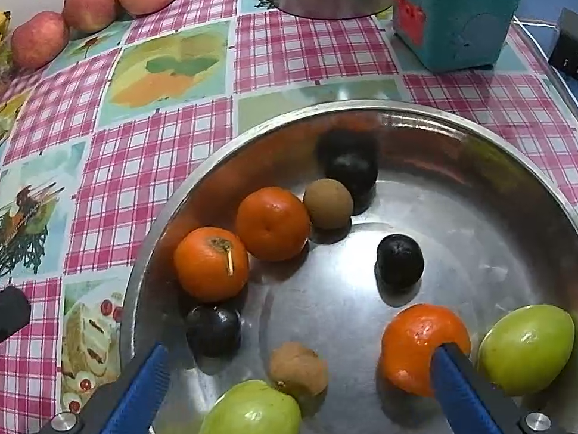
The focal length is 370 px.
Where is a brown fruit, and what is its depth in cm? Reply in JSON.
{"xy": [297, 369], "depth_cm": 14.9}
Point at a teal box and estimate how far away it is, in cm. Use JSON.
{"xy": [453, 8], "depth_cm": 18.1}
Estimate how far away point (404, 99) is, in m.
0.229
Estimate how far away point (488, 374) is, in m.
0.135
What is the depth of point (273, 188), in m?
0.178
